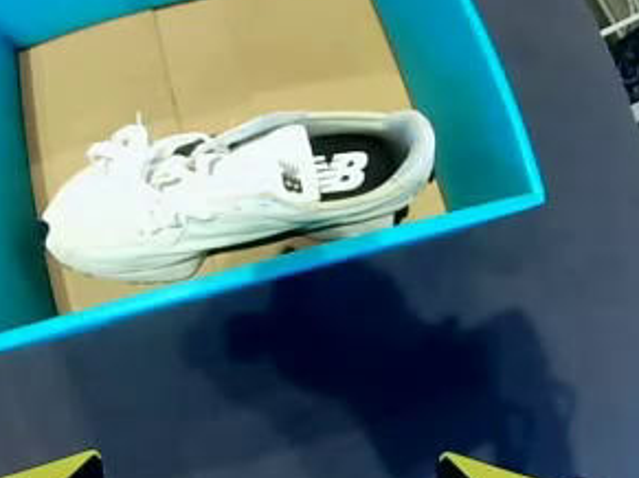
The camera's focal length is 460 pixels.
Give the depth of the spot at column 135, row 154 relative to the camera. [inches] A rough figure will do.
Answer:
11 inches.
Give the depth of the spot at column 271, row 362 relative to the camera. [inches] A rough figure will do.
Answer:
15 inches.
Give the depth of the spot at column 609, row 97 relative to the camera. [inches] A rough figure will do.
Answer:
19 inches.
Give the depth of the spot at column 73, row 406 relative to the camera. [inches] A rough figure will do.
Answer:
13 inches.
